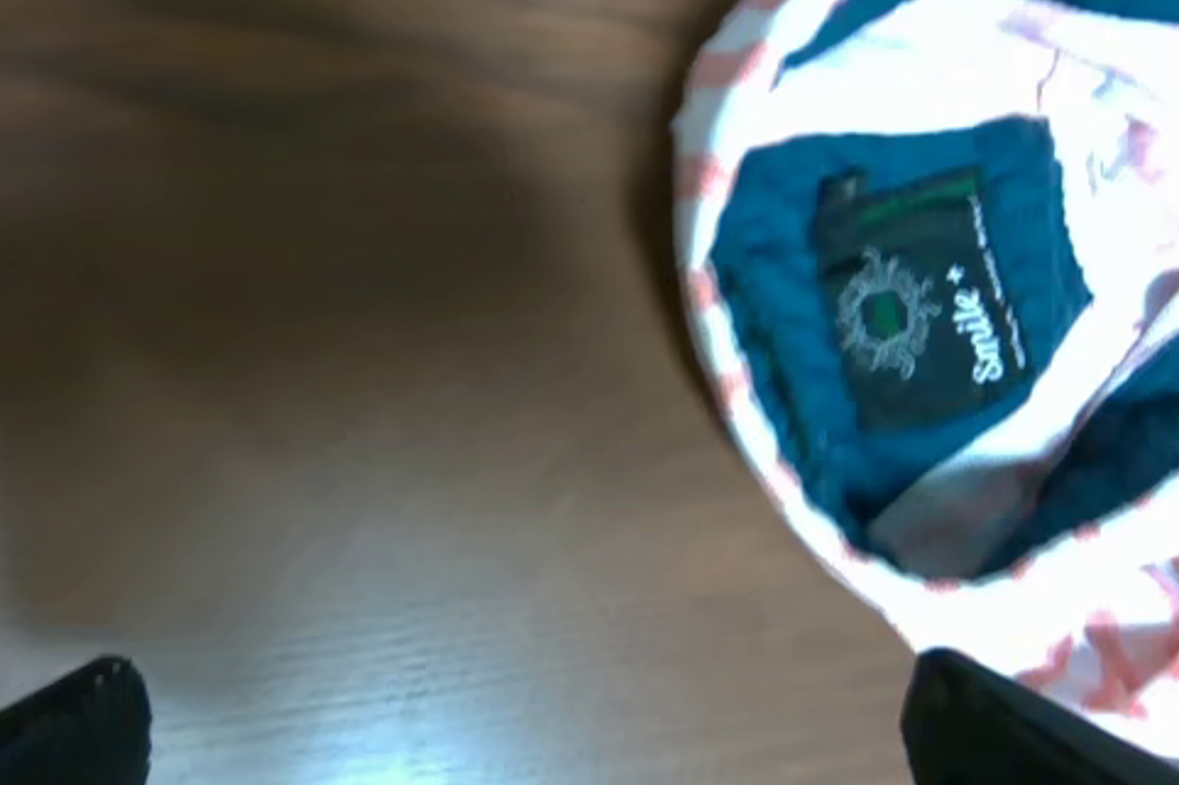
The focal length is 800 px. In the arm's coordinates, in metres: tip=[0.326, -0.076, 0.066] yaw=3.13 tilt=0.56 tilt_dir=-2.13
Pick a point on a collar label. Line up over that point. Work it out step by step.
Collar label: at (923, 314)
Spot straight below the gripper: (396, 576)
Offset right in the picture ≈ 0.128 m
Offset up in the picture ≈ 0.059 m
Picture right, in the arm's axes = (cos(yaw), sin(yaw)) = (cos(3.13), sin(3.13)) = (-1.000, 0.012)
Picture up, in the arm's axes = (-sin(yaw), cos(yaw)) = (-0.012, -1.000)
Move = offset right · picture right + offset up · picture up = 0.128 · (-1.000, 0.012) + 0.059 · (-0.012, -1.000) = (-0.129, -0.057) m
Target = tip + move = (0.326, -0.076) + (-0.129, -0.057) = (0.197, -0.133) m
Distance to move = √((-0.129)² + (-0.057)²) = 0.141 m
Already lined up (within 0.02 m)? 0.141 ≥ 0.02, so no
